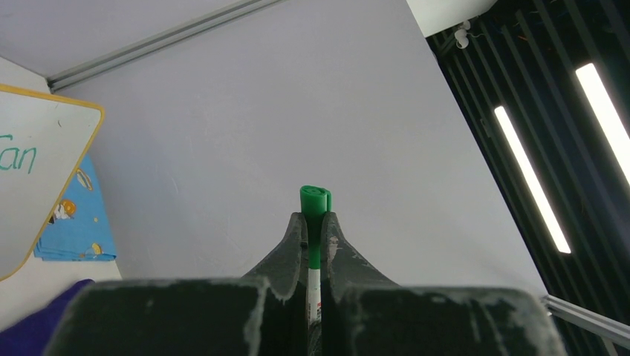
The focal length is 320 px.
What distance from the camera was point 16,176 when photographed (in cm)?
36.0

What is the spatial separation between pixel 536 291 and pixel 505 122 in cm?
142.5

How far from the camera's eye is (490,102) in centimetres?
196.1

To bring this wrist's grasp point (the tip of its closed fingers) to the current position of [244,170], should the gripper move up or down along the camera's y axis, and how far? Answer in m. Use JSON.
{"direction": "up", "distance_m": 0.041}

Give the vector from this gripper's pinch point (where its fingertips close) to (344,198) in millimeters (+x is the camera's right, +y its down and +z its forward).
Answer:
(62, 30, 651)

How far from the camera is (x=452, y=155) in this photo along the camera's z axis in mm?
802

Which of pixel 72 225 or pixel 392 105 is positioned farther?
pixel 392 105

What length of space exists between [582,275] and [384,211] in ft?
5.72

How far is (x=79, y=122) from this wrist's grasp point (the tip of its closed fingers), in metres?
0.42

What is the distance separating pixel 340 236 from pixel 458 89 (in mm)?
2346

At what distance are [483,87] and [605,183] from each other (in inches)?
32.00

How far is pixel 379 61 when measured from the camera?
0.82 metres

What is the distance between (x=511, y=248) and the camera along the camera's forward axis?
78.1cm

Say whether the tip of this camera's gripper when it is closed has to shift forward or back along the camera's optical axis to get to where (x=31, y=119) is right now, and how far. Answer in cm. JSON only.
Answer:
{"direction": "forward", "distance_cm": 18.8}

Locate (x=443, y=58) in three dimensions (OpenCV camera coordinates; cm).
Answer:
(83.6, -81.7, 216.8)

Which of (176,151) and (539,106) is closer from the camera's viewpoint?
(176,151)

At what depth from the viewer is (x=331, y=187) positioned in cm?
80.4

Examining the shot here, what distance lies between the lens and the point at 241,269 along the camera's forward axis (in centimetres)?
80.0

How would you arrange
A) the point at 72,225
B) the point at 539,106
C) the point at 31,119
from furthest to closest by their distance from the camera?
the point at 539,106 > the point at 72,225 > the point at 31,119

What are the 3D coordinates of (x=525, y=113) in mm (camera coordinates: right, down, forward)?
(1138, -365, 1762)

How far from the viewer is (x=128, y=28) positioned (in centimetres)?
74.6

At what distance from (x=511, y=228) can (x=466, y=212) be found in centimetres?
11.4

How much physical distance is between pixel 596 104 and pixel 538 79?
35.0cm

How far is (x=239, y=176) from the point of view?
0.81 metres

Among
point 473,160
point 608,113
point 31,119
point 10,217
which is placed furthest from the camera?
point 608,113

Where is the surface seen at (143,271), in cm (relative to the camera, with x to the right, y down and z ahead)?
(-43.8, 23.1, 79.2)

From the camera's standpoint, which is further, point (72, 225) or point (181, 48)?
point (181, 48)
